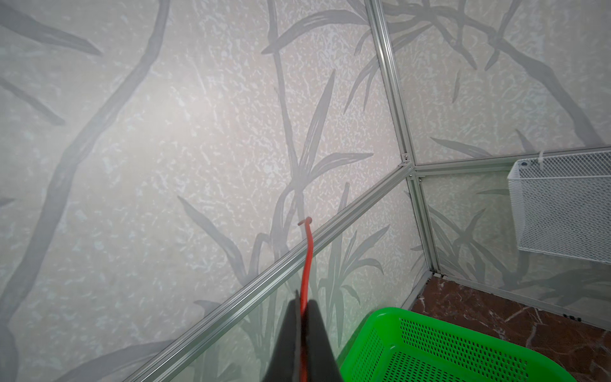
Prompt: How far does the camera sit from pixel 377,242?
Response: 66.4 cm

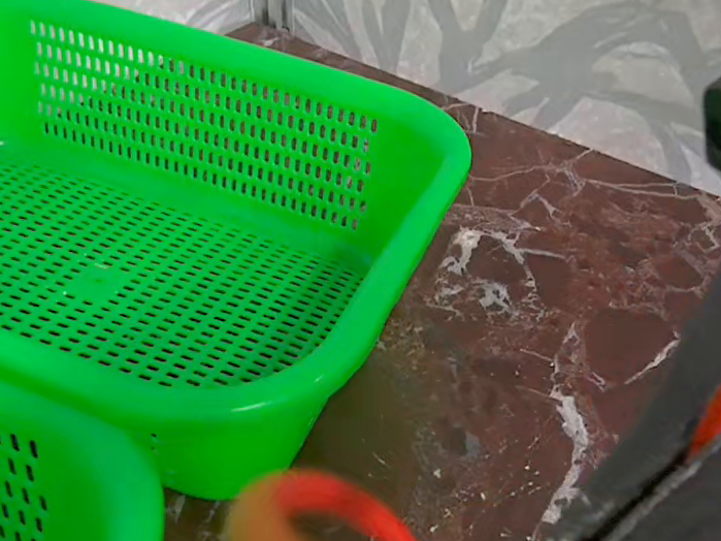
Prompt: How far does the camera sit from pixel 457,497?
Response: 32.7 cm

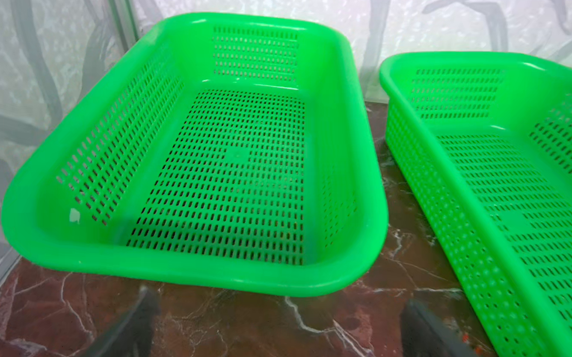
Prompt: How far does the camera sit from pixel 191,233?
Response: 28.6 cm

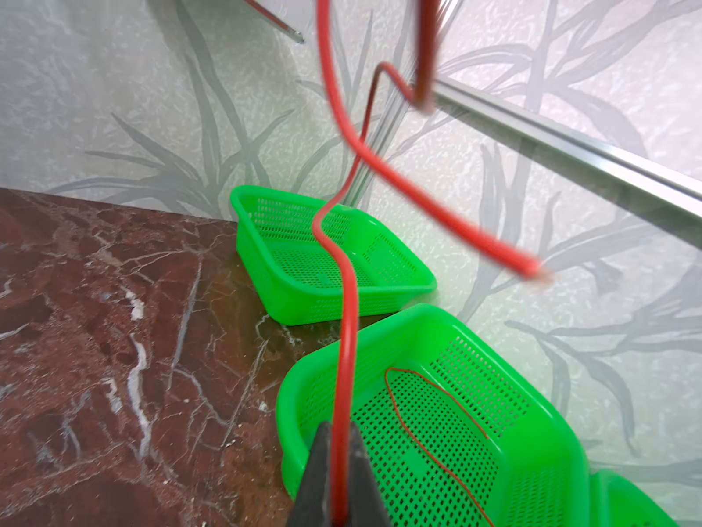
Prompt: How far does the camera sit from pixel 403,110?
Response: 70.0 cm

